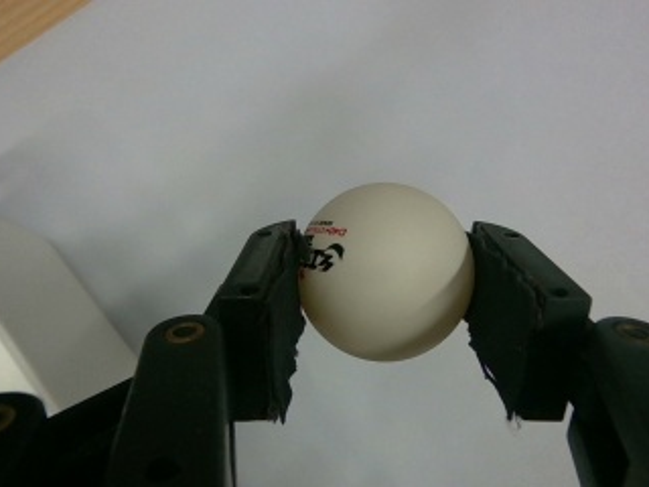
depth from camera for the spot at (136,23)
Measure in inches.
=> 10.6 inches
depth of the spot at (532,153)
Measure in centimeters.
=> 24.8 centimeters
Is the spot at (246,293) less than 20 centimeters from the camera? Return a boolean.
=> true
